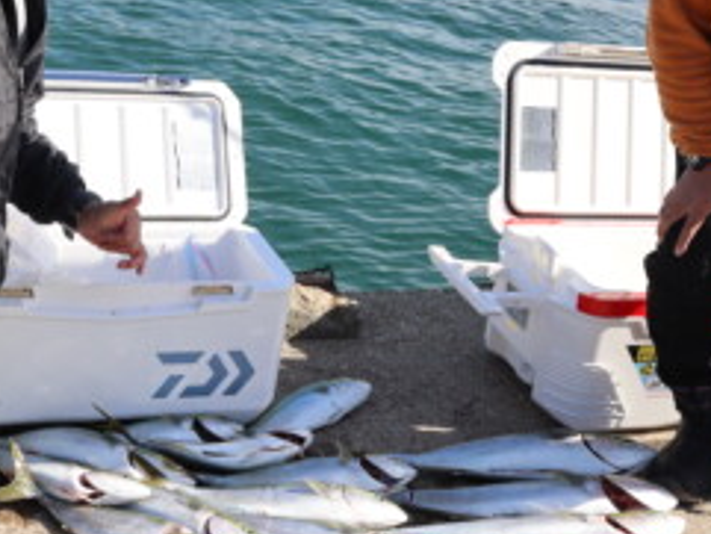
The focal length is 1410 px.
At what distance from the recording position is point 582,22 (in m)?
16.7

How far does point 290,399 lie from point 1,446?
35.7 inches

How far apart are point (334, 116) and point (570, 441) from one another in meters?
8.01

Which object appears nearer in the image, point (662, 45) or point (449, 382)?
point (662, 45)

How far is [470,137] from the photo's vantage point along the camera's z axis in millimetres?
11959

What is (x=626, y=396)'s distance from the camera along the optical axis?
4234 millimetres

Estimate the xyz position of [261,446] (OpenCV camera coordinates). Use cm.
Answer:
(-26, 49, 391)

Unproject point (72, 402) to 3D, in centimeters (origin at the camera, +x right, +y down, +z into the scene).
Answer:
(-78, 37, 393)

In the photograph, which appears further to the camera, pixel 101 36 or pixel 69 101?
pixel 101 36

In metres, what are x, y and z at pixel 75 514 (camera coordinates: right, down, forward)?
(-0.68, 0.60, 3.47)

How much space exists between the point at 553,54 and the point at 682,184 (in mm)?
1021

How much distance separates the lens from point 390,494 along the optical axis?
3.76 m

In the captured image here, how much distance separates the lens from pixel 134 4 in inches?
578

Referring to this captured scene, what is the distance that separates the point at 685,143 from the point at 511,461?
0.99 meters

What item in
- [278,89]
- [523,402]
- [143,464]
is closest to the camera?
[143,464]

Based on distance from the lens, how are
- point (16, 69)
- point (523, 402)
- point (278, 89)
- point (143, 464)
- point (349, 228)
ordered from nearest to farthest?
point (16, 69), point (143, 464), point (523, 402), point (349, 228), point (278, 89)

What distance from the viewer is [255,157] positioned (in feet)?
34.9

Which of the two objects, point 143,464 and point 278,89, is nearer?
point 143,464

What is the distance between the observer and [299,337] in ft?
15.8

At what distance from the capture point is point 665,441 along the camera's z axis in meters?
4.34

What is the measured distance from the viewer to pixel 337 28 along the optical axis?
14773 mm

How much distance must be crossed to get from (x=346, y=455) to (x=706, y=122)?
1328mm

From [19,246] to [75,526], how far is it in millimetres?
1098
